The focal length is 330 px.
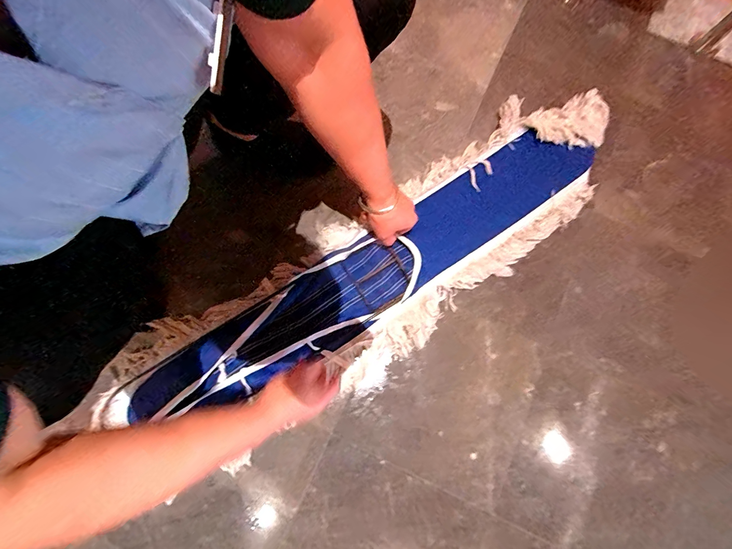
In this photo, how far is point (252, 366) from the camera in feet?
1.821

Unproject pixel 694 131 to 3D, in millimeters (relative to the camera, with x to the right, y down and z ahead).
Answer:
(700, -304, 705)

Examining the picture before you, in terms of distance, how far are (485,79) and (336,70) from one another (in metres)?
0.560

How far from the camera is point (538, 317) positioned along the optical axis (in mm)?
621

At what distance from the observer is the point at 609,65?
0.770 m

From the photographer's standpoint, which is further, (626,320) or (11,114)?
(626,320)

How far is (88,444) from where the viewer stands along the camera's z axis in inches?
10.35

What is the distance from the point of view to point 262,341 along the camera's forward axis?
0.569 m

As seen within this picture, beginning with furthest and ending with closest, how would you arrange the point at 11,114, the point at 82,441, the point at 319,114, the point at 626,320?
the point at 626,320 → the point at 319,114 → the point at 82,441 → the point at 11,114

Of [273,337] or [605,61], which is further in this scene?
[605,61]

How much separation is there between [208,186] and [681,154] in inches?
38.40

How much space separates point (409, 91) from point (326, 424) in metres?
0.687

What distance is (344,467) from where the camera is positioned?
22.26 inches

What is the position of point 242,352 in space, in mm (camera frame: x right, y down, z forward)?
(-211, 133, 563)

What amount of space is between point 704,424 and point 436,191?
0.618 meters

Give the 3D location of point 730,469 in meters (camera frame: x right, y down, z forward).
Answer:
(0.619, 0.331, 0.562)

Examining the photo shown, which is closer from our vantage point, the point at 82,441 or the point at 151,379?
the point at 82,441

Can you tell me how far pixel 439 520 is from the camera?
0.549 meters

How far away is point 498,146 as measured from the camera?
26.01 inches

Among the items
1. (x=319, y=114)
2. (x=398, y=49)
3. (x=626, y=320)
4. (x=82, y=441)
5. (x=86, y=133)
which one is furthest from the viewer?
(x=398, y=49)

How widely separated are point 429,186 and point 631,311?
17.62 inches

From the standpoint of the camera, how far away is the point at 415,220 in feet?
1.753

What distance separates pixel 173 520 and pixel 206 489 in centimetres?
6.7
